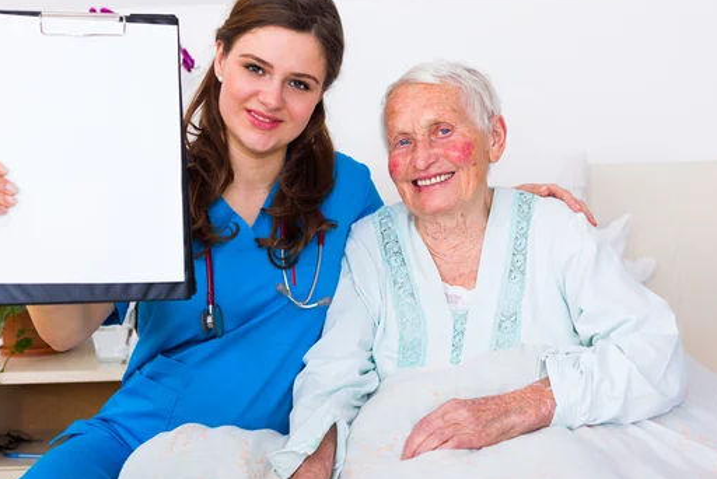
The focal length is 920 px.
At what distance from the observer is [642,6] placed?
96.7 inches

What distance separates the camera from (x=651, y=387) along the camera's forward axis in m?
1.48

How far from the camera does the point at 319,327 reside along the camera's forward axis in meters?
1.68

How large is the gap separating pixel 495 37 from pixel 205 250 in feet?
3.87

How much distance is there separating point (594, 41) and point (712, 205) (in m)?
0.53

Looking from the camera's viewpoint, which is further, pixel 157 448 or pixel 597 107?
pixel 597 107

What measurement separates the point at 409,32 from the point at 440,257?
0.98 m

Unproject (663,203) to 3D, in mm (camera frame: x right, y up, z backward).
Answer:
(773, 91, -2345)

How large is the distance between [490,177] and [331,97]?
0.48 metres

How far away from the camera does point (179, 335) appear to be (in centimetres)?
164

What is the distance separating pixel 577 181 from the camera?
233 cm

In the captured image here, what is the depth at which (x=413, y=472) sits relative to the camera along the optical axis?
53.0 inches

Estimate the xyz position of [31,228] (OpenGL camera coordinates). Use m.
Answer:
(-0.46, 0.01, -1.30)

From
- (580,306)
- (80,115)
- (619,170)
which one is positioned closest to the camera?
(80,115)

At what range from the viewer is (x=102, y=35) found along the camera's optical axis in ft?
4.37

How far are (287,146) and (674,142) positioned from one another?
1191 mm

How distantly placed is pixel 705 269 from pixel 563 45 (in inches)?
27.3

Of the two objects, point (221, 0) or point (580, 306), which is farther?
point (221, 0)

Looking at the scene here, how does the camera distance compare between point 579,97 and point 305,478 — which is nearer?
point 305,478

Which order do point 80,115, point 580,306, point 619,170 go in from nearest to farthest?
point 80,115 < point 580,306 < point 619,170

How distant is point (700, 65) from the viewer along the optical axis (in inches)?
97.0

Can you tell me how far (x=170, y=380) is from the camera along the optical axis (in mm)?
1621

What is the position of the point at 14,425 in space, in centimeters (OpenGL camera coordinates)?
(-97, -52, -259)
